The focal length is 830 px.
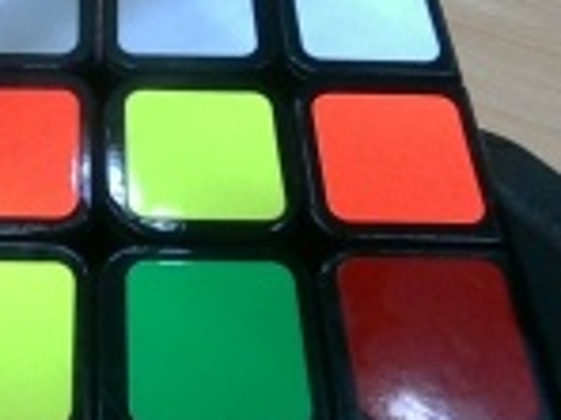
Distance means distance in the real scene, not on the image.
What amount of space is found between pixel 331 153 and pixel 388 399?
2.5 cm

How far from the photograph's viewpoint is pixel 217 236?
0.079 metres

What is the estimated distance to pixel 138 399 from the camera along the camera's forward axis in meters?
0.070

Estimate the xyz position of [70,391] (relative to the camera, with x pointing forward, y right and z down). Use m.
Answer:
(0.069, -0.018, 0.015)

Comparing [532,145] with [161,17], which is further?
[532,145]

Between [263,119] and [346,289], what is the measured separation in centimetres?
2.0

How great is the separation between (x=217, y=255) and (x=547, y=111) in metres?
0.211

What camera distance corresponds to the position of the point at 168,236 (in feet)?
0.259

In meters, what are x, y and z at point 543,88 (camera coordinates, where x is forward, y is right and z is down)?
(0.275, 0.078, -0.038)

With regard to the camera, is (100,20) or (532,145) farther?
(532,145)

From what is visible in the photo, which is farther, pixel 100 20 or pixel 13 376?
pixel 100 20

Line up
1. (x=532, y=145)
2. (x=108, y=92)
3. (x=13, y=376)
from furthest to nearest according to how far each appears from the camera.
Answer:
(x=532, y=145) → (x=108, y=92) → (x=13, y=376)

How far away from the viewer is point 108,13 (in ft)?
0.305

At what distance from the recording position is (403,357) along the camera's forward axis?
0.250 feet

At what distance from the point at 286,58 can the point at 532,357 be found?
0.125 feet

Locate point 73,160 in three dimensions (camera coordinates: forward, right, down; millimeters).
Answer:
(81, -21, -5)

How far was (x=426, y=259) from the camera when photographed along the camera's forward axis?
83mm

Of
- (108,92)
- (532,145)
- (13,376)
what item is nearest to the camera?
(13,376)

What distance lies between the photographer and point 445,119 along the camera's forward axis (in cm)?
9.2

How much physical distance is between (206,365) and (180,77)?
33 millimetres

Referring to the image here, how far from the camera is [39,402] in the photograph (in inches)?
2.68

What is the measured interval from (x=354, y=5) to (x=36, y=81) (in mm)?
38

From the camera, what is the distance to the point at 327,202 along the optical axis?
0.274 feet
